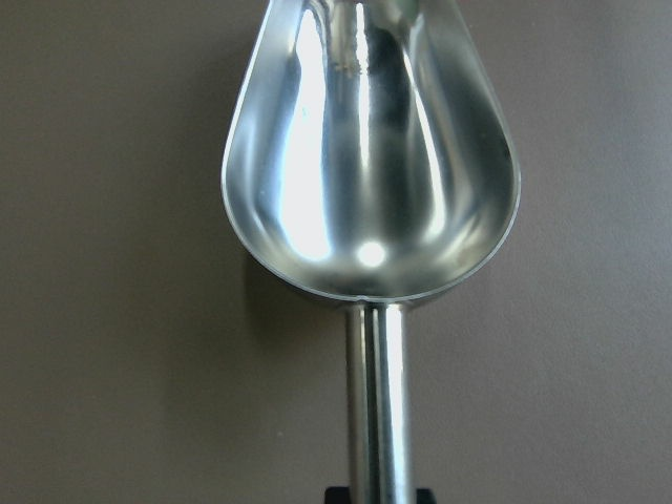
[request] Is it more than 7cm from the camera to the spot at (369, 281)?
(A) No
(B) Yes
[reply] (B) Yes
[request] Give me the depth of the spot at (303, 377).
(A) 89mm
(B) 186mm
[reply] (B) 186mm
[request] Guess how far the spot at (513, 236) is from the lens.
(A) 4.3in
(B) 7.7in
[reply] (B) 7.7in
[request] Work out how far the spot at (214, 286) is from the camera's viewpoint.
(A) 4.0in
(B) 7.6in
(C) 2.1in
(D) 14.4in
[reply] (B) 7.6in
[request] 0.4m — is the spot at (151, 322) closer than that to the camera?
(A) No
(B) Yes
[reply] (B) Yes
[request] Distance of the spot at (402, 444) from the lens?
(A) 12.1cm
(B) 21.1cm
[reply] (A) 12.1cm
